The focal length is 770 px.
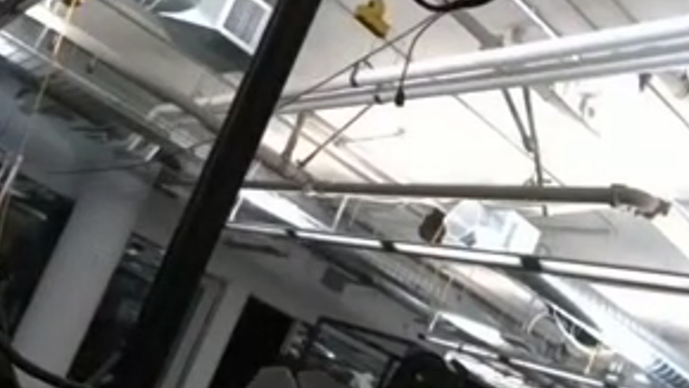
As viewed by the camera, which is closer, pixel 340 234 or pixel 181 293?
pixel 181 293

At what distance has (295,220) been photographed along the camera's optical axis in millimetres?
5378

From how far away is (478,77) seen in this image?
3722 millimetres

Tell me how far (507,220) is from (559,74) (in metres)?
2.14

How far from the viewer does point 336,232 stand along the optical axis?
5.43 m

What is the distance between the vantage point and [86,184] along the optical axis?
5.12 m

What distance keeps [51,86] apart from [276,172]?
5.479 feet

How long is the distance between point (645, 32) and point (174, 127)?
3168 mm

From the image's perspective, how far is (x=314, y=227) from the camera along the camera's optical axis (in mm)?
5418

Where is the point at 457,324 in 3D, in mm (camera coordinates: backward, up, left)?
(-5433, -913, -758)

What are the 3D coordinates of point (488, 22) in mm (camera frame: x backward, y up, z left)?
(-3934, 804, -661)

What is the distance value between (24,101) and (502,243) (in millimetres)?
3406

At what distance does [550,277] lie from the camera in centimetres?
536.8

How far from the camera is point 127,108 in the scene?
5.22 m

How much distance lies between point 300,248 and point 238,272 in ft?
1.57

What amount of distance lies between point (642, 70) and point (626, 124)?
3.043 ft

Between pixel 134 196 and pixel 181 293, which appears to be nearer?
pixel 181 293

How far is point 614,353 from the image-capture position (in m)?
5.46

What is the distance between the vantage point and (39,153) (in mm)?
5045

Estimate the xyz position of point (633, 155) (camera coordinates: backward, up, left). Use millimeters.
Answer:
(-4416, 184, -1508)
